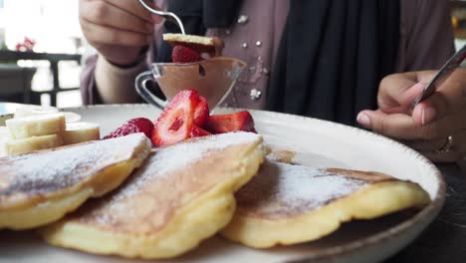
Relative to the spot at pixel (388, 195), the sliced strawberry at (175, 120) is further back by 11 centimeters.
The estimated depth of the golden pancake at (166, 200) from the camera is 24 centimeters.
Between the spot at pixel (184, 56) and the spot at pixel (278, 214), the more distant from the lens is the spot at pixel (184, 56).
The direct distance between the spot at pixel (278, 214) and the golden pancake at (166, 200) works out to 4 centimeters.
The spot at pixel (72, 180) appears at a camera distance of 24 centimeters.
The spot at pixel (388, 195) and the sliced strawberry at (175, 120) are 15 centimeters apart.
